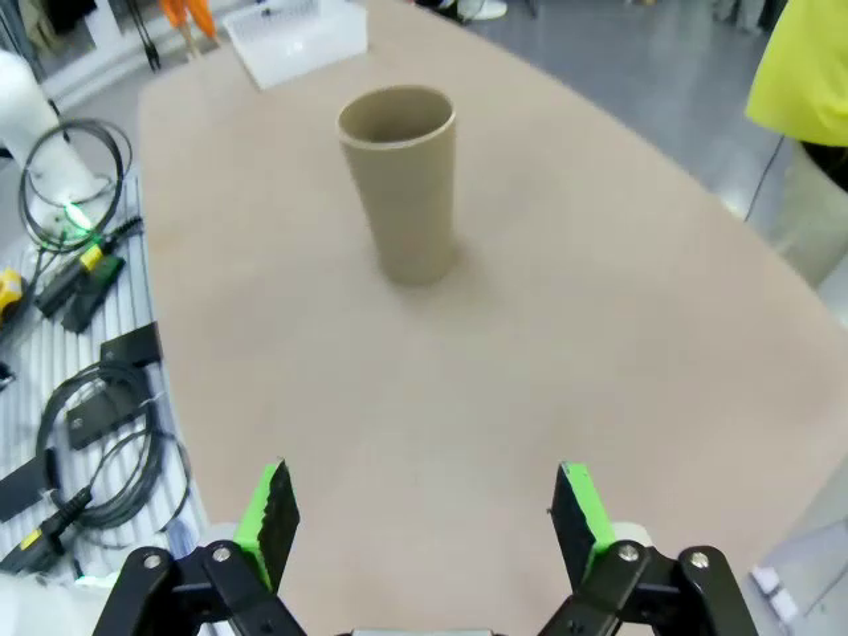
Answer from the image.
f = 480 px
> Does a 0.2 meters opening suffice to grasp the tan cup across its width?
yes
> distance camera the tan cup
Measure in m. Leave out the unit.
0.363
